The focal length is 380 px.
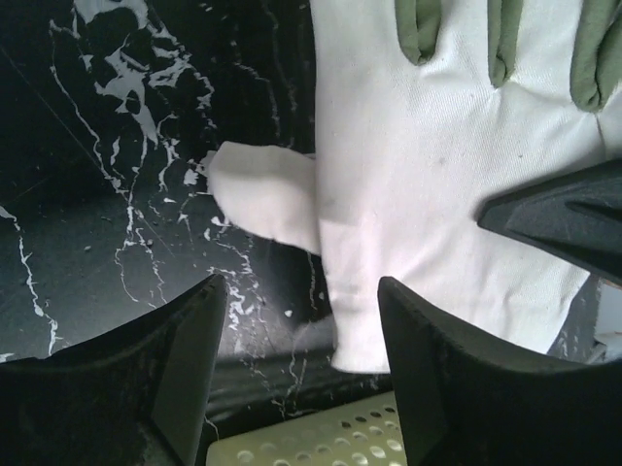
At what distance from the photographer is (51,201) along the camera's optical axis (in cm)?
15.8

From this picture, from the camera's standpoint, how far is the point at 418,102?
14.2 cm

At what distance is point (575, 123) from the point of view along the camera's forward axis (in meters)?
0.149

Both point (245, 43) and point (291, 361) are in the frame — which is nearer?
point (245, 43)

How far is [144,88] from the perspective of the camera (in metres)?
0.169

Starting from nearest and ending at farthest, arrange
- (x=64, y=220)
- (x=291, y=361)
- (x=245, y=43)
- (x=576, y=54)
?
(x=576, y=54) → (x=64, y=220) → (x=245, y=43) → (x=291, y=361)

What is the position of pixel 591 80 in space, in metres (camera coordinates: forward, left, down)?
(0.139, -0.106, -0.058)

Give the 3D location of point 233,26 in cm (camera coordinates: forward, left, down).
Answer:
(18.6, 3.4, -10.3)

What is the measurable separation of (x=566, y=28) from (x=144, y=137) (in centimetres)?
17.3

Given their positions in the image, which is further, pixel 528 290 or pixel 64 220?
pixel 528 290

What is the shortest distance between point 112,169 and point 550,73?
0.182 meters

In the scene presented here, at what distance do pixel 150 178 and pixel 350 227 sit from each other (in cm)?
9.6

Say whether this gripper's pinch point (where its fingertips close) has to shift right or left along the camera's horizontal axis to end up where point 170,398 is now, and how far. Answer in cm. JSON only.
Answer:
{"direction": "left", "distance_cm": 3.1}

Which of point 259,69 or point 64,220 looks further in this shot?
point 259,69

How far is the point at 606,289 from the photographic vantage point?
0.603 m

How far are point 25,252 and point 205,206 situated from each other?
0.079 meters

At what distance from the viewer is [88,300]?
17.3cm

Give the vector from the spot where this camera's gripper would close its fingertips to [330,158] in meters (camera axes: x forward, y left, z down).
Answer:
(0.004, -0.012, -0.050)

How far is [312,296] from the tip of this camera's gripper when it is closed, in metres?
0.102

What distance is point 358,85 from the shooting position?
0.456 feet

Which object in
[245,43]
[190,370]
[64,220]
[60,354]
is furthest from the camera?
[245,43]

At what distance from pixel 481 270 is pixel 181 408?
0.153m

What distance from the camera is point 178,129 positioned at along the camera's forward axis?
0.594ft

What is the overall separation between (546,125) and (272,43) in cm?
13.6

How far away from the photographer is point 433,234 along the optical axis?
0.180 m

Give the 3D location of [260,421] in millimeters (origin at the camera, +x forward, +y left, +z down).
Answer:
(245, 28, 120)

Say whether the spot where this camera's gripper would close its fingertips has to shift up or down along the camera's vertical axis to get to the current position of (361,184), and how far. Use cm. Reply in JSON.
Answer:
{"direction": "up", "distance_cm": 4.0}
